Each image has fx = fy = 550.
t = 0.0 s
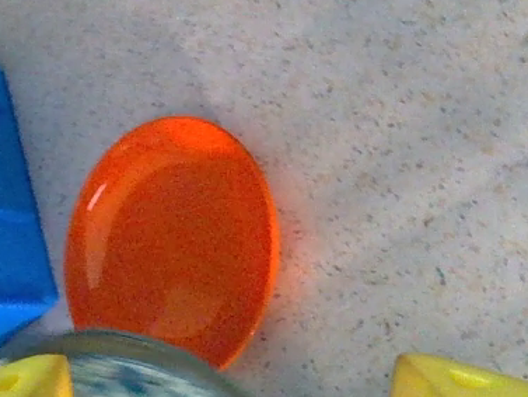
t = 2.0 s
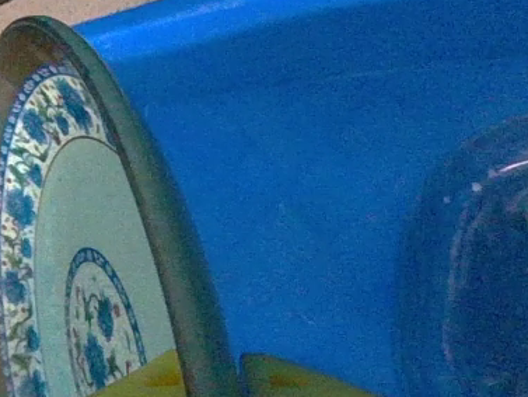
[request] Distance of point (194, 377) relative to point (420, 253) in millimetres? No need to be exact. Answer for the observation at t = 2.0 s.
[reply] 191 millimetres.
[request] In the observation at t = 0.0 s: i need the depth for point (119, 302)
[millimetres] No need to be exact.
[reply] 323 millimetres.
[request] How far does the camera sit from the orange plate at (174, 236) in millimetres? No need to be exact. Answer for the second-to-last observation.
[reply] 313 millimetres.
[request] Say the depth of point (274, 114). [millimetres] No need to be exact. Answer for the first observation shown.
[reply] 297 millimetres.
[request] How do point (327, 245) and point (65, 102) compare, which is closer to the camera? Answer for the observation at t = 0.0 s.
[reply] Point (327, 245).
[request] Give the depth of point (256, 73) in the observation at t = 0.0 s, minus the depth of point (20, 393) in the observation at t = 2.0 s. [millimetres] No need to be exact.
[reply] 134 millimetres.
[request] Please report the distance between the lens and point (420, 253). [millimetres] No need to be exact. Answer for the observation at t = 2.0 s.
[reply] 241 millimetres.
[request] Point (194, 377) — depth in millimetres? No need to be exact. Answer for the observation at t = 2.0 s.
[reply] 65 millimetres.
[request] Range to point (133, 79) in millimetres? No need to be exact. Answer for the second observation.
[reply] 299 millimetres.
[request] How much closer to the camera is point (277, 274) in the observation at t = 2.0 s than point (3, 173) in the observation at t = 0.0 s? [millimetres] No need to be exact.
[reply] 86 millimetres.
